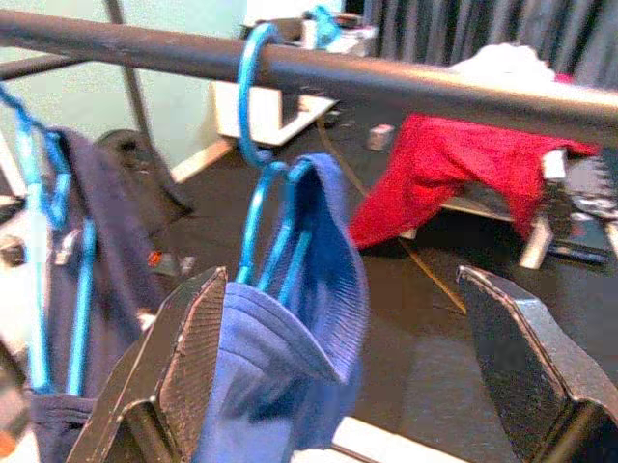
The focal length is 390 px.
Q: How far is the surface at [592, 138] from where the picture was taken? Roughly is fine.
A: approximately 15 centimeters
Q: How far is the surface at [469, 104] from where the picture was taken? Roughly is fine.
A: approximately 15 centimeters
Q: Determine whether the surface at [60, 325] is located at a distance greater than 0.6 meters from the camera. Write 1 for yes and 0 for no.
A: 0
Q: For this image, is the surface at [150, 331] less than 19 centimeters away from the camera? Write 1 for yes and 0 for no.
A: 1
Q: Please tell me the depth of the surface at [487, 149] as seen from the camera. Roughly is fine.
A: approximately 113 centimeters
